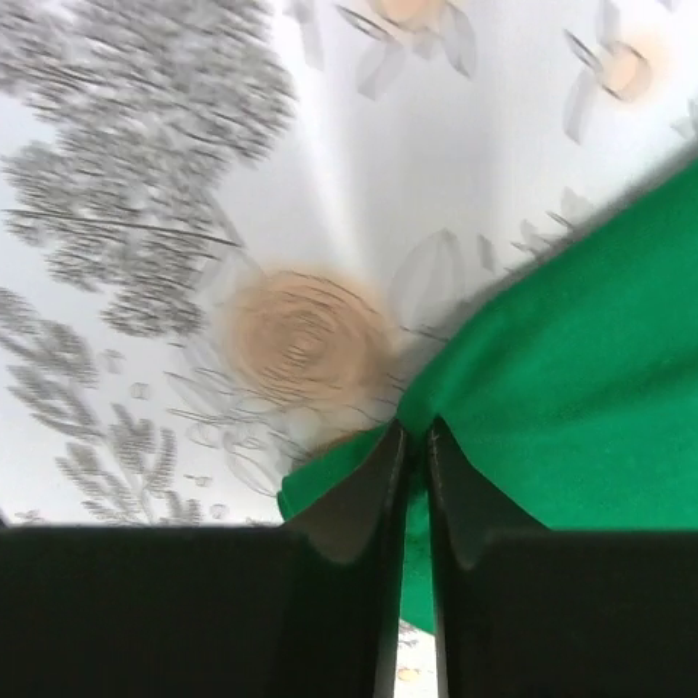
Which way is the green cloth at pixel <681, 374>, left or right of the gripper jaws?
right
